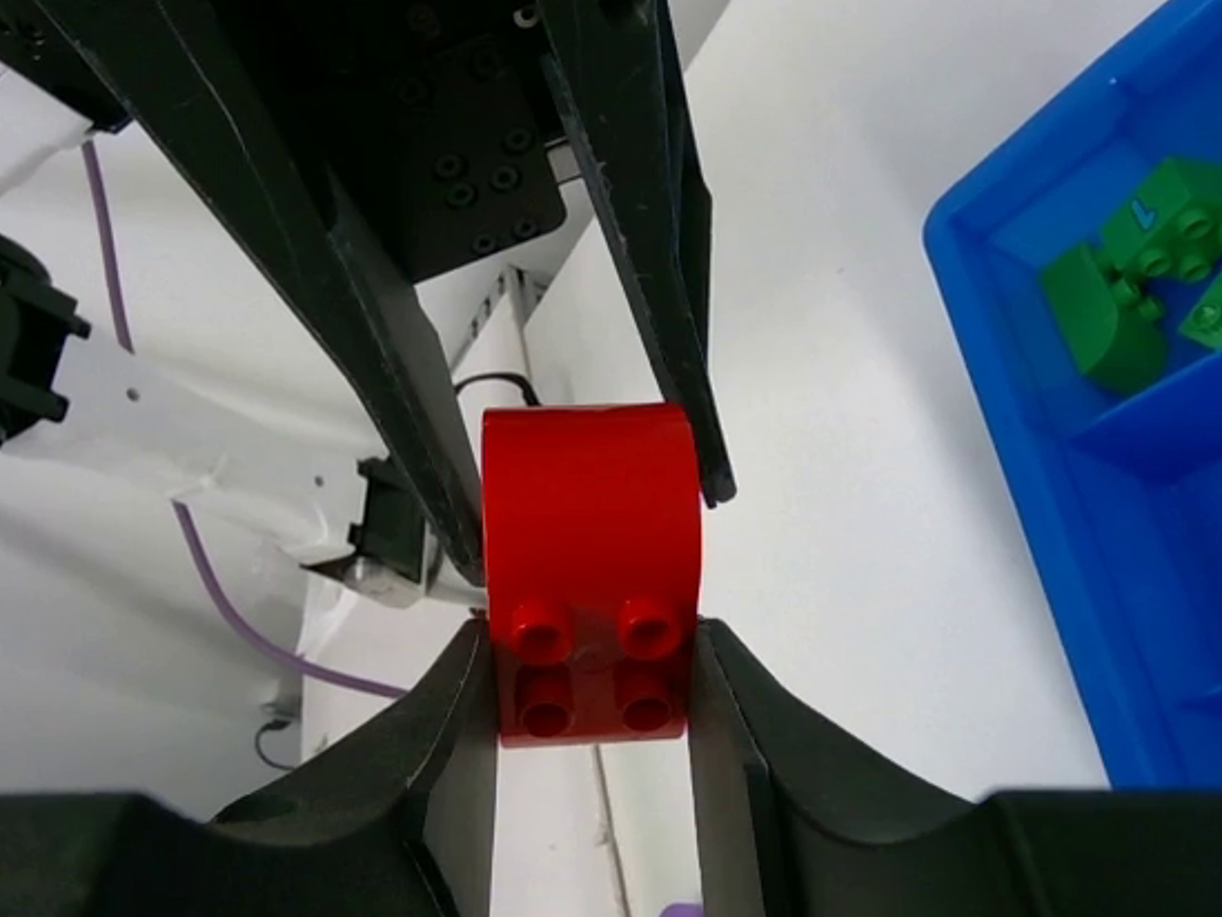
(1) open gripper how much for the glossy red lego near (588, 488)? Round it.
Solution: 3 cm or so.
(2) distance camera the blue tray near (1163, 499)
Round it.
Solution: Somewhere near 28 cm.
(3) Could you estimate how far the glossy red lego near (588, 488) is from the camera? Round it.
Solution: It's about 13 cm away.
